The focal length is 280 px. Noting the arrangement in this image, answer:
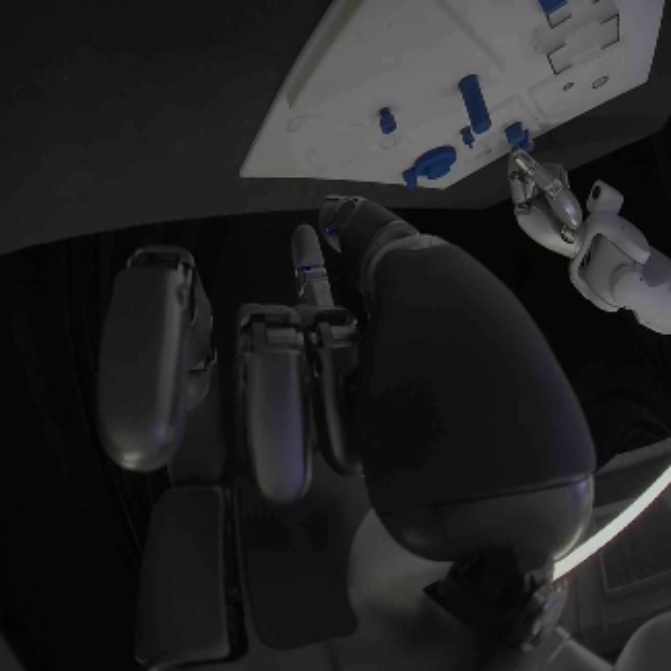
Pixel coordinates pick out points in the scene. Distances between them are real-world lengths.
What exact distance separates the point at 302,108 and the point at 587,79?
30.6 cm

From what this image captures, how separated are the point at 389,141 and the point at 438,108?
0.070 m

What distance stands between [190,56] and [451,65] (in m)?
0.173

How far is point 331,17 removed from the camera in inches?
4.30

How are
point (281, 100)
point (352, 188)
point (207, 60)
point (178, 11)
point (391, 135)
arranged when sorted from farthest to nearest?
point (352, 188), point (391, 135), point (281, 100), point (207, 60), point (178, 11)

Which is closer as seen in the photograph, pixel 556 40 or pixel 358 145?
pixel 556 40

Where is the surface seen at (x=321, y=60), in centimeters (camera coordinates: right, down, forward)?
(-1.2, -12.4, 12.6)

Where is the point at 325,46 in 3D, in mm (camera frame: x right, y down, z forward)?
(-10, -128, 120)

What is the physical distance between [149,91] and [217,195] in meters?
0.157

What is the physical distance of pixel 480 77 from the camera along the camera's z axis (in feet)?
0.520

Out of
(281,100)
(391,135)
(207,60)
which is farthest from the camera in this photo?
(391,135)

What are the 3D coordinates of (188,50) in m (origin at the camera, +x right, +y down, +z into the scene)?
(-0.090, -0.123, 0.112)

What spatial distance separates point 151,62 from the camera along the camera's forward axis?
109mm

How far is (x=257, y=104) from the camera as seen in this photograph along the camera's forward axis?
0.173m

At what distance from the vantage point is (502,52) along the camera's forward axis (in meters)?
0.145

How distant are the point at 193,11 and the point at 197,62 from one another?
33 mm

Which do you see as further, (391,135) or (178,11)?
(391,135)

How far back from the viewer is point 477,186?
52.4 centimetres

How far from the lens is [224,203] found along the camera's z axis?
307 millimetres

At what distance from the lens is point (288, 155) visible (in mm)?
245

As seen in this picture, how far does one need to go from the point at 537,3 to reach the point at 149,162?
31.7 centimetres

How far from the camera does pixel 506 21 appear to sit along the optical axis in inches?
4.50

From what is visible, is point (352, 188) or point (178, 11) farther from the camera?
point (352, 188)
